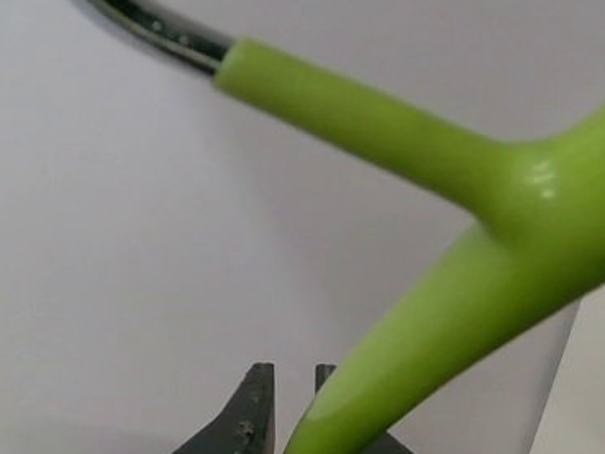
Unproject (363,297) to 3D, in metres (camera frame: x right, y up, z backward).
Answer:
(0.056, -0.065, -0.585)

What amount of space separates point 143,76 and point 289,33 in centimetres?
12.6

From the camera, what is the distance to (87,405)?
1.638 ft

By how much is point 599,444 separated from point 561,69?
369 millimetres

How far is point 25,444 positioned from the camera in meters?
0.48

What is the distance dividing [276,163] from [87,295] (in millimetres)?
187

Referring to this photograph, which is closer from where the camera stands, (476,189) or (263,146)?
(476,189)

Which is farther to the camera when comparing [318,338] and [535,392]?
[535,392]

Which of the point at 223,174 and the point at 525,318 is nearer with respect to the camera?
the point at 525,318

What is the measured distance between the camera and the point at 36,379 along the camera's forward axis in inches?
19.05

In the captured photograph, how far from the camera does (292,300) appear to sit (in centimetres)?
56.0

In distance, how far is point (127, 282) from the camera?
0.51m

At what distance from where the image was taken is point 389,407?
8.3 centimetres

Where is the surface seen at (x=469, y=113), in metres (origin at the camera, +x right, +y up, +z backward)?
(0.157, 0.105, -0.616)

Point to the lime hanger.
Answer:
[561,210]

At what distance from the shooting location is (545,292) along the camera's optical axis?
0.208 feet

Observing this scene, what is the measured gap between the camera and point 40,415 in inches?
19.14

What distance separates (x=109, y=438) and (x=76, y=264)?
0.475 ft
